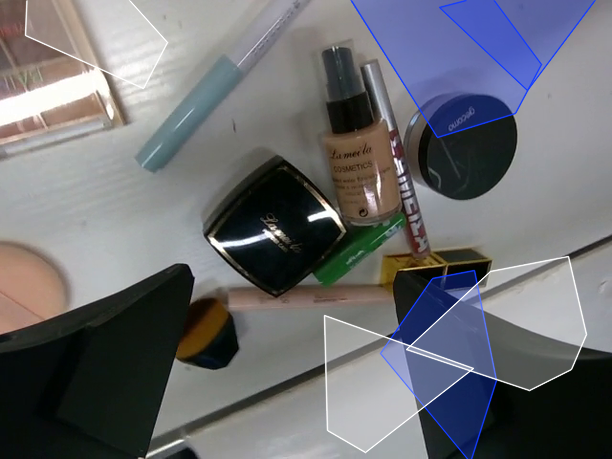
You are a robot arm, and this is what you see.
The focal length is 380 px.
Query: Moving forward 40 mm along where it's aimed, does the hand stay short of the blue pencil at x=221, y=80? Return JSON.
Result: {"answer": true}
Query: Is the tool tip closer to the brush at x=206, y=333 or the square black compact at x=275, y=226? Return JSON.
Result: {"answer": "square black compact"}
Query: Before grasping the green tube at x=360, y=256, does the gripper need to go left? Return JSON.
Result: {"answer": false}
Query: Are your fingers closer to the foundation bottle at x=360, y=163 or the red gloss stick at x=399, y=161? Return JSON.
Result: {"answer": "foundation bottle"}
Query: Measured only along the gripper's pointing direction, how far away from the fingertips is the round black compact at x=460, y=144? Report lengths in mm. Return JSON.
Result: {"answer_mm": 95}
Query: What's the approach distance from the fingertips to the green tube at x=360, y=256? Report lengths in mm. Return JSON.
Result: {"answer_mm": 56}
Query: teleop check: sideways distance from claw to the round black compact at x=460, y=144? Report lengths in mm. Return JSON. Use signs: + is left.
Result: {"left_mm": -94}
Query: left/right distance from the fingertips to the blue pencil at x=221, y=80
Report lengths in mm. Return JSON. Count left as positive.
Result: {"left_mm": 36}
